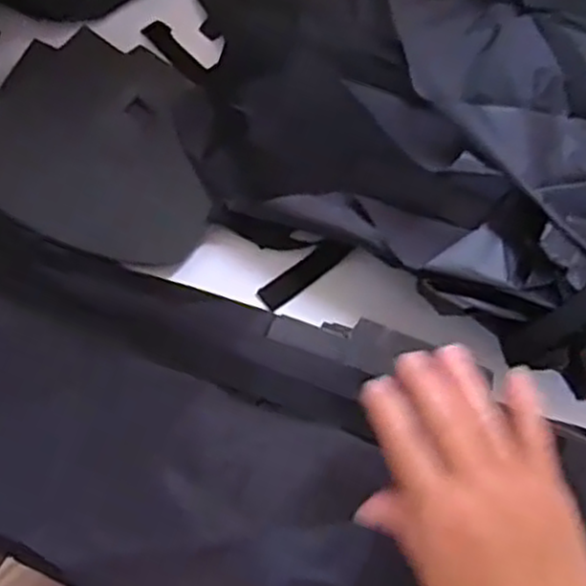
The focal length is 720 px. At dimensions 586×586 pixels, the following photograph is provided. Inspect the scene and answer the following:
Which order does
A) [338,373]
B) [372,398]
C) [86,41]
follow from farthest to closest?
1. [86,41]
2. [338,373]
3. [372,398]

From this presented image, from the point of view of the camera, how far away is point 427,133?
1.726 ft

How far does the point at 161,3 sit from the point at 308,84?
20.2 centimetres

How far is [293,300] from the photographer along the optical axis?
59.1 cm

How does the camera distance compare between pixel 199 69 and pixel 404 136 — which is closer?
pixel 404 136

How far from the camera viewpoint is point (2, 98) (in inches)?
23.86

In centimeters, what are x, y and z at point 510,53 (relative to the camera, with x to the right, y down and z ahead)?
(15.3, -17.2, 52.8)

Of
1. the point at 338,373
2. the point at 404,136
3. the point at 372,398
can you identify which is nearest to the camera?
the point at 372,398

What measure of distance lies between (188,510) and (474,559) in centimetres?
18.2

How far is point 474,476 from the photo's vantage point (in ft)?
1.25

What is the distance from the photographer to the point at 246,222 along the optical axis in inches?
23.06

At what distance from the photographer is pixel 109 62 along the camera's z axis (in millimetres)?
636

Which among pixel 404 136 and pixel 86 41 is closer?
pixel 404 136

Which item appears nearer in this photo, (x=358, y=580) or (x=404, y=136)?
(x=358, y=580)

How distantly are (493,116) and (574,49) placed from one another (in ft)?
0.26

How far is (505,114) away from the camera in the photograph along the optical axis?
523 millimetres

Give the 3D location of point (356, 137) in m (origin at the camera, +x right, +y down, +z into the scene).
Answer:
(0.048, -0.124, 0.574)

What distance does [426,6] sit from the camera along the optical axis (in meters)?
0.55

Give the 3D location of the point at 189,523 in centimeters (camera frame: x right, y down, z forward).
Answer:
(-6.6, 14.5, 46.0)

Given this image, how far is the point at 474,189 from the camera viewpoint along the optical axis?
21.50 inches

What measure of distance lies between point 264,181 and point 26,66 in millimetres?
242

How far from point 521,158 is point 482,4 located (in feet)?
0.40

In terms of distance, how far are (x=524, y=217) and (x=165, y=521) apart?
325 mm
